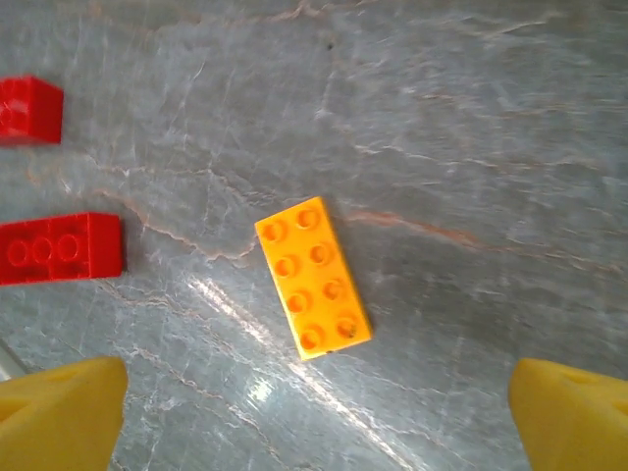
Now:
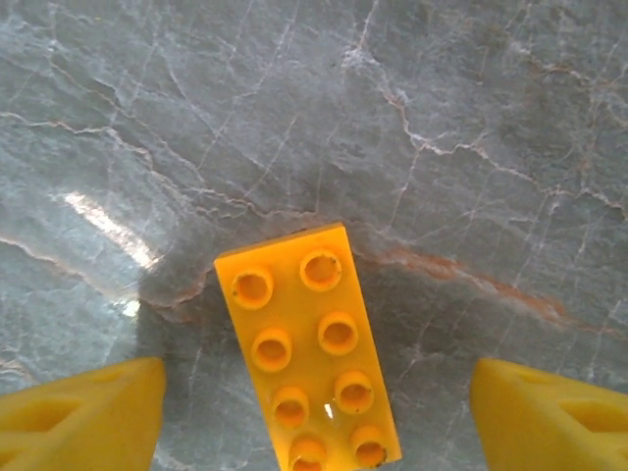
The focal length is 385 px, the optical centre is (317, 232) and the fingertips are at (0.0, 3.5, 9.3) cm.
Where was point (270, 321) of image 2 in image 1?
[282, 249]
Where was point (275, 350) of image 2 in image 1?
[286, 266]
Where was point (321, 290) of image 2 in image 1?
[307, 230]
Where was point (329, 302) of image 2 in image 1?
[312, 236]
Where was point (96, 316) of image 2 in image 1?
[202, 267]
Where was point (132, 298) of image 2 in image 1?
[219, 256]
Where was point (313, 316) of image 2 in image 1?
[304, 244]
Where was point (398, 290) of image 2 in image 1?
[362, 236]
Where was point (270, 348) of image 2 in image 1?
[283, 266]
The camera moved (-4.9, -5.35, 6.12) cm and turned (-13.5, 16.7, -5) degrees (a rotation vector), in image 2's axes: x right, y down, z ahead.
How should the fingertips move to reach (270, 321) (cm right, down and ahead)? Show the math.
Match in image 1: (282, 249)
Lens distortion: small
With the camera's turn undone = (282, 249) rotated by (13.5, -16.7, 5) degrees = (163, 146)
Parallax in y = 146 − 321 = -175 px
Pixels from centre = 146 − 232 = -86 px
Depth = (focal length × move down − pixels from centre × move ahead) ÷ parallax = (385 × (-5.35) − (-86) × 6.12) ÷ (-175) = (-2059.75 − (-526.32)) ÷ (-175) = -1533.43 ÷ (-175) = 8.8 cm
Right of the camera = (x − centre x) × depth ÷ focal length = (270 − 317) × 8.8 ÷ 385 = -1.1 cm
Down from the camera = (y − centre y) × depth ÷ focal length = (321 − 232) × 8.8 ÷ 385 = 2.0 cm
Offset = (right, down, depth) − fingertips = (-1.1, 2.0, 8.8) − (0.0, 3.5, 9.3) = (-1.1, -1.5, -0.5) cm
Between the fingers? maybe
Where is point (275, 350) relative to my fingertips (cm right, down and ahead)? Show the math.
Match in image 1: (286, 266)
Lens distortion: small
With the camera's turn undone = (286, 266) rotated by (13.5, -16.7, 5) degrees = (167, 165)
Parallax in y = 165 − 350 = -185 px
Pixels from centre = 165 − 232 = -67 px
Depth = (focal length × move down − pixels from centre × move ahead) ÷ parallax = (385 × (-5.35) − (-67) × 6.12) ÷ (-185) = (-2059.75 − (-410.04)) ÷ (-185) = -1649.71 ÷ (-185) = 8.9 cm
Right of the camera = (x − centre x) × depth ÷ focal length = (275 − 317) × 8.9 ÷ 385 = -1.0 cm
Down from the camera = (y − centre y) × depth ÷ focal length = (350 − 232) × 8.9 ÷ 385 = 2.7 cm
Offset = (right, down, depth) − fingertips = (-1.0, 2.7, 8.9) − (0.0, 3.5, 9.3) = (-1.0, -0.8, -0.4) cm
Between the fingers? yes
